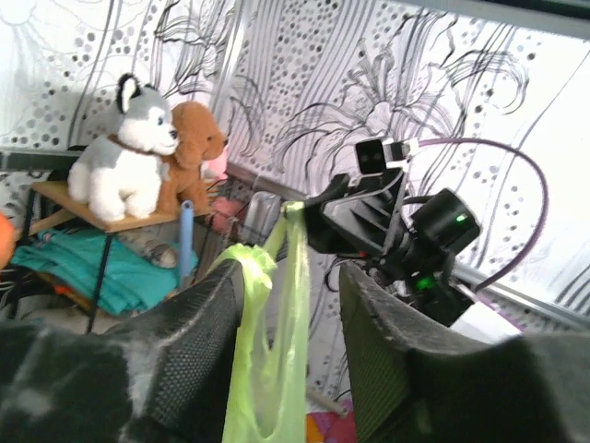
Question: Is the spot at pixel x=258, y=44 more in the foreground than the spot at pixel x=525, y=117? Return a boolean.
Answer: false

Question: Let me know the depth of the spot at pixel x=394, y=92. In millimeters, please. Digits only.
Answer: 826

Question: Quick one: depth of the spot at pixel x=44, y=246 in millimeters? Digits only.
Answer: 659

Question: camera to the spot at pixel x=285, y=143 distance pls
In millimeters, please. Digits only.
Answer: 962

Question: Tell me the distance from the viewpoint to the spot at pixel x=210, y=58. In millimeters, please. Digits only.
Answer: 941

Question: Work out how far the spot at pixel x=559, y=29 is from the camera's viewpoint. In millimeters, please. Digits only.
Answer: 679

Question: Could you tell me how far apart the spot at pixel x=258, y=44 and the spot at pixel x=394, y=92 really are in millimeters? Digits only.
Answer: 394

